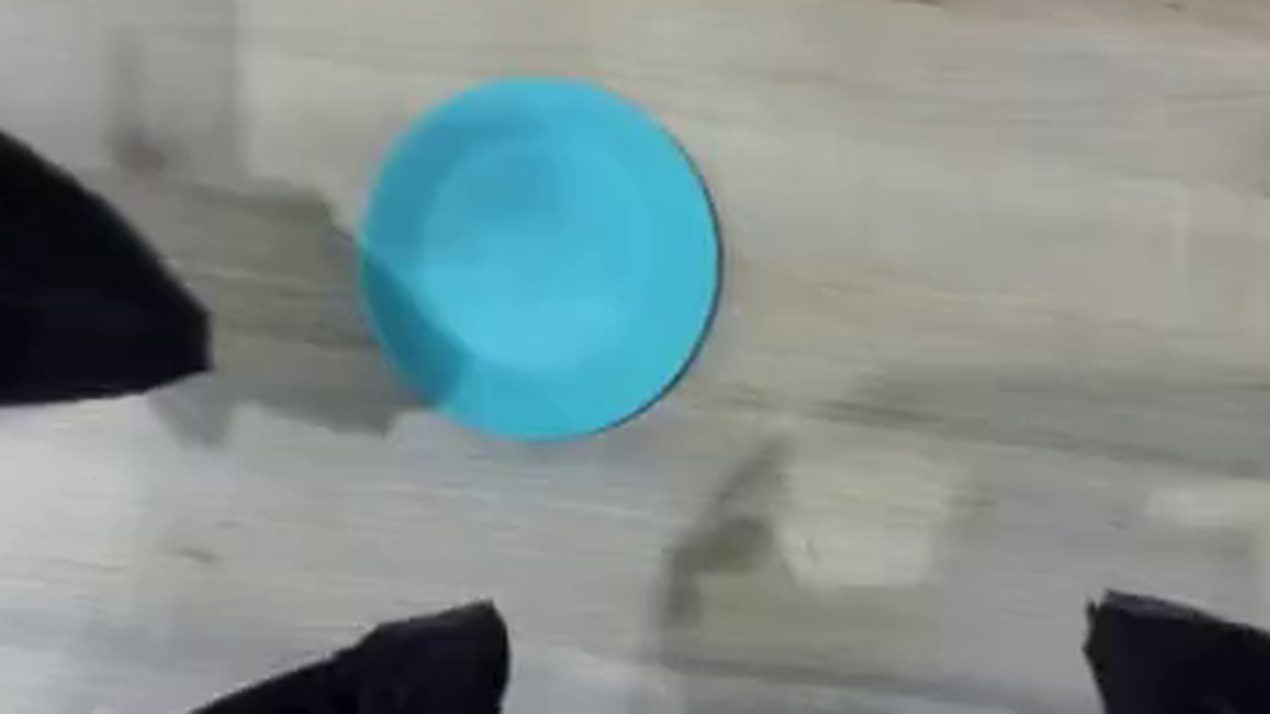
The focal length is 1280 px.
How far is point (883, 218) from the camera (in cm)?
41.7
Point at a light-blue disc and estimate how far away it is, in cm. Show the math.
Position in the image: (537, 225)
Opposite edges: (540, 82), (540, 439)
Size in the image = 439 - 82 = 357 px
Actual size ≈ 11.4 cm
Depth = focal length · actual size / size in the image = 1280 · 11.4 / 357 = 40.9 cm
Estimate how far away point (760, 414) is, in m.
0.422
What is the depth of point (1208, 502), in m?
0.423
